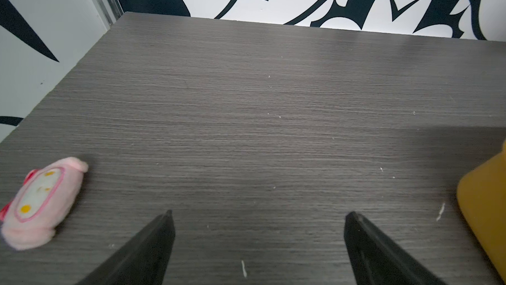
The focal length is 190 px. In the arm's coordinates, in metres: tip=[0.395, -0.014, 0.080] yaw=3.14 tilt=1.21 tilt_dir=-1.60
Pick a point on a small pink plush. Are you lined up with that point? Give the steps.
Small pink plush: pixel (38, 208)
Spot straight below the gripper: (248, 253)
Offset right in the picture ≈ -0.152 m
Offset up in the picture ≈ 0.021 m
Picture right, in the arm's axes = (cos(yaw), sin(yaw)) = (cos(3.14), sin(3.14)) = (-1.000, 0.002)
Picture up, in the arm's axes = (-sin(yaw), cos(yaw)) = (-0.002, -1.000)
Move = offset right × picture right + offset up × picture up = -0.152 × (-1.000, 0.002) + 0.021 × (-0.002, -1.000) = (0.152, -0.021) m
New position = tip + move = (0.395, -0.014) + (0.152, -0.021) = (0.547, -0.035) m
Distance to move = √(0.152² + (-0.021)²) = 0.153 m
Lined up (within 0.02 m)? 0.153 ≥ 0.02, so no
